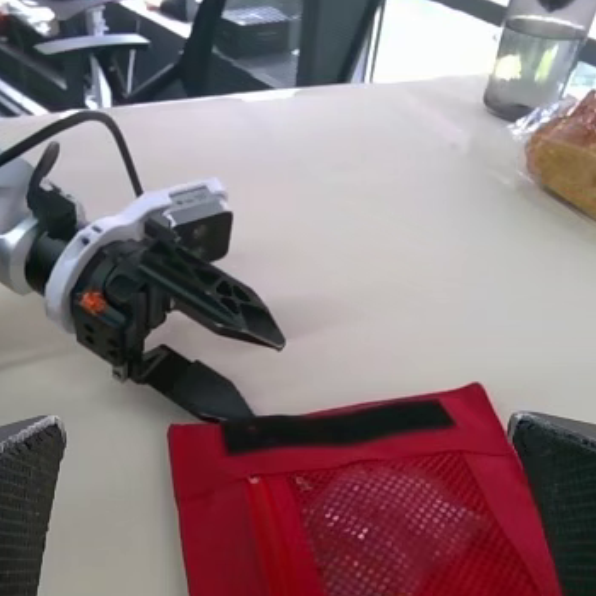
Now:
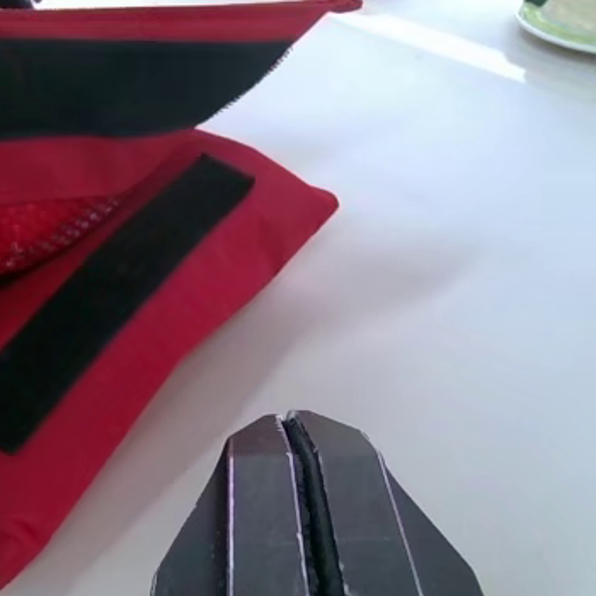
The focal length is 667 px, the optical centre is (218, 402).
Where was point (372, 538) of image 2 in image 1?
on the gripper
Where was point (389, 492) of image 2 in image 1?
on the gripper
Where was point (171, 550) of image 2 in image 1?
on the gripper
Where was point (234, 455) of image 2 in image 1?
on the gripper
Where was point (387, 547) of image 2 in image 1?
on the gripper
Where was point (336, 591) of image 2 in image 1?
on the gripper
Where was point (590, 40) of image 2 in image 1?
out of view
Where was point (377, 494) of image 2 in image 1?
on the gripper
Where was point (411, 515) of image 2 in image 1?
on the gripper
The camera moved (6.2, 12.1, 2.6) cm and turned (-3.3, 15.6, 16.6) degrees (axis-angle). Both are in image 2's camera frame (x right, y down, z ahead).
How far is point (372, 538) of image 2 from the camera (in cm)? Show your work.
Same point in image 1: it moves with the camera, so can't triangulate
Depth ≈ 6.5 cm
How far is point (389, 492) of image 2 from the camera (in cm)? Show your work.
Same point in image 1: it moves with the camera, so can't triangulate
Depth ≈ 7.1 cm
